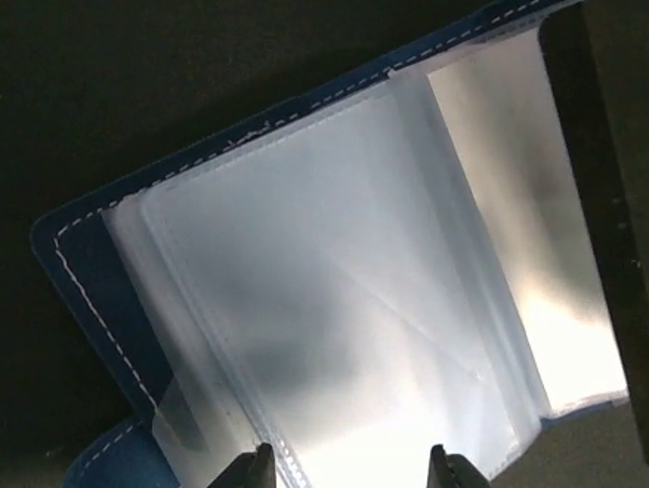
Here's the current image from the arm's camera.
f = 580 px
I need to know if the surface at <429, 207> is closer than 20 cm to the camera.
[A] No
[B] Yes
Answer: B
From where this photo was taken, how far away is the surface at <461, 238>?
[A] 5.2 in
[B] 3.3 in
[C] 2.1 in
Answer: A
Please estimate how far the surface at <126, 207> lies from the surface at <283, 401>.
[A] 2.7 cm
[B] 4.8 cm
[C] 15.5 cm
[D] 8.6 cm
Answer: B
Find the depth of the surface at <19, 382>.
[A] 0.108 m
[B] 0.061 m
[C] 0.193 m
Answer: A
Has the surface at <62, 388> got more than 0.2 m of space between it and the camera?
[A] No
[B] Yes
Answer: A
